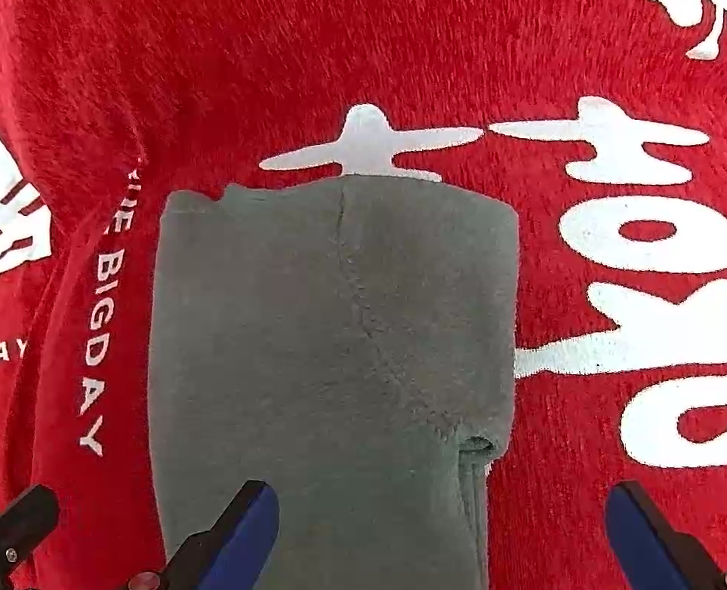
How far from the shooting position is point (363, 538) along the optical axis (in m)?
0.21

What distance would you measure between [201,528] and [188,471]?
0.03 m

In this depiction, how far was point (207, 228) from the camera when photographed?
12.84 inches

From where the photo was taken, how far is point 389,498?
0.697 feet

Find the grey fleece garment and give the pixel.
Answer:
(331, 392)

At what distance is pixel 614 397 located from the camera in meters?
0.24

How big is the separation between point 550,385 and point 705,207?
185 millimetres

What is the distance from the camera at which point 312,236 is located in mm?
294

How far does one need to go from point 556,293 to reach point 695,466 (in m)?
0.14

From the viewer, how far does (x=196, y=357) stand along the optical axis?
284 mm

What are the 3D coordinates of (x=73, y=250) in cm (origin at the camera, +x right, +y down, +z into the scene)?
(-31.1, -5.8, 42.5)

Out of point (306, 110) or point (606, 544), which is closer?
point (606, 544)

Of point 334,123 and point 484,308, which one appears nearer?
point 484,308

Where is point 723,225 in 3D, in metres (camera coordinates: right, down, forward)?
(0.256, -0.062, 0.262)

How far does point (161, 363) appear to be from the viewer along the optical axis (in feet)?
0.93

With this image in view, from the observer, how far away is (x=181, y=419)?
0.27 m

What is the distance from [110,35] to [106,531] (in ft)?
1.24
